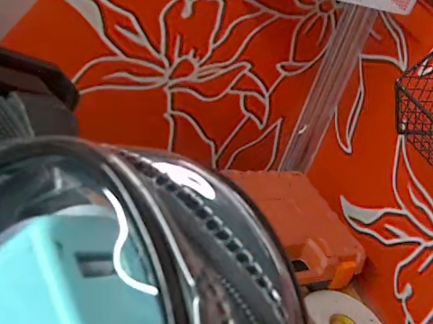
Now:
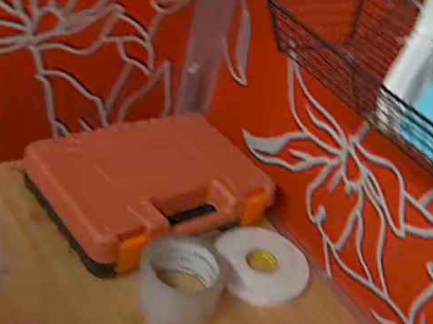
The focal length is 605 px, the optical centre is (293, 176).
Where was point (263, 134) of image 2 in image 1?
[360, 204]
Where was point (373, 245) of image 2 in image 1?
out of view
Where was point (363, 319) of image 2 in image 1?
out of view
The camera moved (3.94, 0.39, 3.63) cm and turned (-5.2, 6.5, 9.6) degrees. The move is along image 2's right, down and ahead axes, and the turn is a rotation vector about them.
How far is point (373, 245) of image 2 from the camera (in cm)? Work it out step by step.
Match in image 1: out of view, so can't triangulate
Estimated depth ≈ 77.4 cm
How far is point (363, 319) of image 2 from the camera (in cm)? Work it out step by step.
Match in image 1: out of view, so can't triangulate
Estimated depth ≈ 77.5 cm
